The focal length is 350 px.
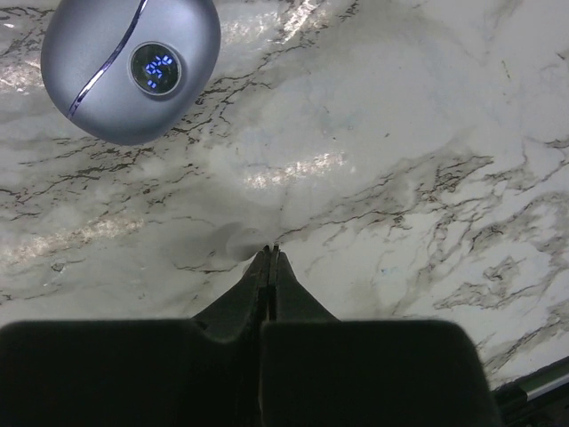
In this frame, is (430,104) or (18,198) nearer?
(18,198)

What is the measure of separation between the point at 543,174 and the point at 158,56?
0.232m

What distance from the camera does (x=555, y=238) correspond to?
0.245 m

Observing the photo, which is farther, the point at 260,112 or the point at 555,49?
the point at 555,49

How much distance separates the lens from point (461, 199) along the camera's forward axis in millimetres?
206

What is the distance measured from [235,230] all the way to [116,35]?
9.4 cm

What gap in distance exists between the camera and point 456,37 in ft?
0.552

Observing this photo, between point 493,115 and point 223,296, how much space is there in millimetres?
180

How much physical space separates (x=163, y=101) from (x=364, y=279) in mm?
146

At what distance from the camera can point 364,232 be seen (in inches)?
7.61

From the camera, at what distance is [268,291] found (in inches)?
3.98

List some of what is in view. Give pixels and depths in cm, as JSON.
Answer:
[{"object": "charging case", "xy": [133, 67], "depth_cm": 11.0}]

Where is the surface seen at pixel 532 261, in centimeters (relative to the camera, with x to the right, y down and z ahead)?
(17.5, 3.3, 24.7)

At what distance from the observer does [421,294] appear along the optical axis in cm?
22.5

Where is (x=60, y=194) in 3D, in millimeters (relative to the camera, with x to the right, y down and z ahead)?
(-93, -9, 141)

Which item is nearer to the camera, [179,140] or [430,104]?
[179,140]

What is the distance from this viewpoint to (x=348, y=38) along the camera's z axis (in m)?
0.153

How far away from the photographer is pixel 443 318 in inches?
9.42
